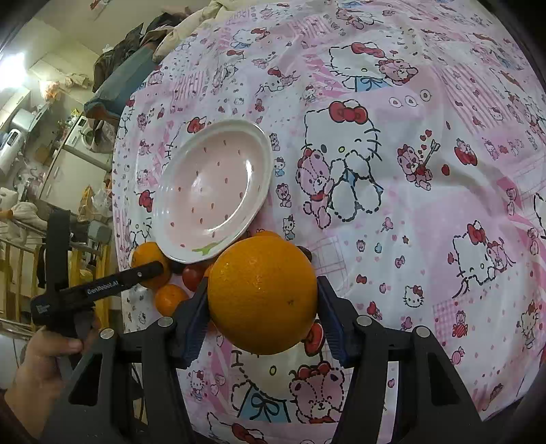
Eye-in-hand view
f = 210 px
Input: what is distance of point (360, 331) to the camera
Roughly is fine. Reply in plain English.
Output: About 0.07 m.
Input: Find the distance between point (360, 331) and point (323, 227). Roughly is fine. Reply in plain English.
Output: Estimated: 0.12 m.
Input: Tell me whether point (325, 288) is closer to the camera than point (198, 128). (Y/N)
Output: Y
Input: Point (351, 297) and point (102, 155): which is further from the camera? Reply in plain English.
Output: Point (102, 155).
Input: Camera-wise, point (198, 221) or point (323, 227), which is closer? Reply in plain English.
Output: Point (323, 227), it seems.
